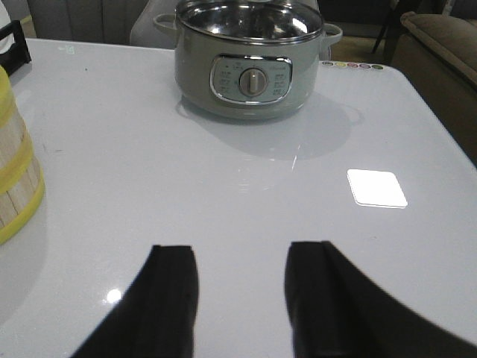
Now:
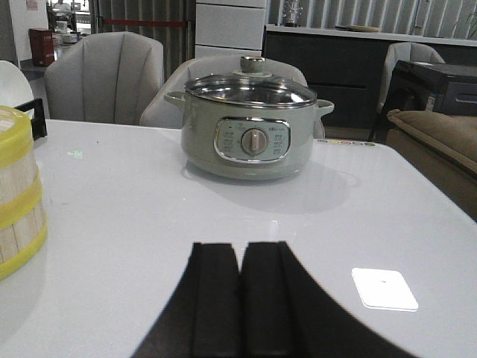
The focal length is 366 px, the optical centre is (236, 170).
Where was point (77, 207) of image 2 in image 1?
[71, 155]
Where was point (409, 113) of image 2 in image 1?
[424, 17]
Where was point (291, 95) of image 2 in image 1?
[296, 21]
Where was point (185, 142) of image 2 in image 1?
[178, 77]
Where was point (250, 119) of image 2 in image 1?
[249, 58]
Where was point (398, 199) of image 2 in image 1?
[400, 138]
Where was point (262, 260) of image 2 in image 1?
on the gripper
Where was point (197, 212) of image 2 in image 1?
[194, 160]
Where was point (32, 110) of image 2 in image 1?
[11, 35]
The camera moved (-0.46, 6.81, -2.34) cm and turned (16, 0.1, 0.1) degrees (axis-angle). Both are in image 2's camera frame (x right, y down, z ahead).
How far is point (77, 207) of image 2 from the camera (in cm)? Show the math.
Match in image 1: (71, 155)
Lens distortion: small
Without the rotation = (71, 155) rotated by (-16, -0.1, -0.1) degrees = (66, 259)
Parallax in y = 259 - 207 = 52 px
Pixels from centre = 259 - 170 = 89 px
Depth = (focal length * move down - pixels from centre * move ahead) / parallax = (366 * 6.81 - 89 * (-2.34)) / 52 = (2492.46 - (-208.26)) / 52 = 2700.72 / 52 = 51.9 cm
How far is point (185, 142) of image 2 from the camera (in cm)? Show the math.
Match in image 1: (178, 77)
Lens distortion: small
Without the rotation = (178, 77) rotated by (-16, -0.1, -0.1) degrees = (179, 181)
Parallax in y = 181 - 142 = 39 px
Pixels from centre = 181 - 170 = 11 px
Depth = (focal length * move down - pixels from centre * move ahead) / parallax = (366 * 6.81 - 11 * (-2.34)) / 39 = (2492.46 - (-25.74)) / 39 = 2518.2 / 39 = 64.6 cm
